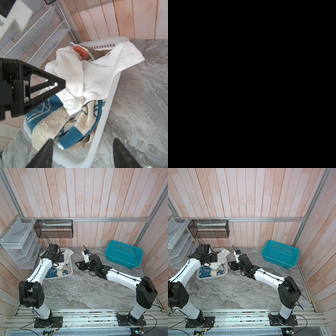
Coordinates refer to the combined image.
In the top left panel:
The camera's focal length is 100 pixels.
How much reach is still needed along the approach axis to get level with the white basket @ (107, 110) (cm)?
10.3 cm
Would you need to slide right to line up with the white basket @ (107, 110)? Yes or no?
yes
